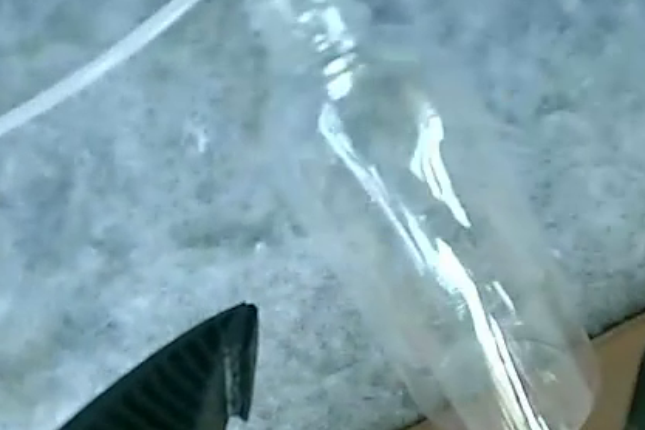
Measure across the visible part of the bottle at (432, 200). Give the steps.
Real size ≈ 4.8 cm
Endpoints: (331, 266), (497, 158)
Size in the image = √((497 − 331)² + (266 − 158)²) = 198 px
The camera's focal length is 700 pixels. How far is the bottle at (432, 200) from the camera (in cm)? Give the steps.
Depth = focal length × real size / size in the image = 700 × 4.8 / 198 = 17.0 cm
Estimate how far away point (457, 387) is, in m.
0.196
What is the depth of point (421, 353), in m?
0.188
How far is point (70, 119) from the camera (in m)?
0.137
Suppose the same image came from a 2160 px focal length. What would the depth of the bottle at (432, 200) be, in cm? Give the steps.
Depth = focal length × real size / size in the image = 2160 × 4.8 / 198 = 52.4 cm
